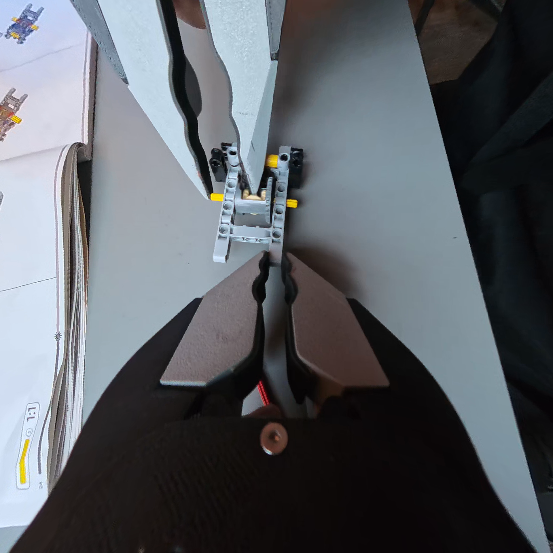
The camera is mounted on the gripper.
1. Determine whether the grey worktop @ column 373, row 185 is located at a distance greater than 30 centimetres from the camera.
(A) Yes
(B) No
B
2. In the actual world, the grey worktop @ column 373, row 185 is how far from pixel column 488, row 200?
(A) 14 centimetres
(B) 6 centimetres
B
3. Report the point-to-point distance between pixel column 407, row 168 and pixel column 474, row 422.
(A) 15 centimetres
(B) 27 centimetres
A
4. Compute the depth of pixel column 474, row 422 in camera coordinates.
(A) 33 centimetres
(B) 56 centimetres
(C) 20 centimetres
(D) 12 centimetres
D
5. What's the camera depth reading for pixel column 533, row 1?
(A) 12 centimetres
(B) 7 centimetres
A
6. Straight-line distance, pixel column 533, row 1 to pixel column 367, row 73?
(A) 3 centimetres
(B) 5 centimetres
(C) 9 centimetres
C
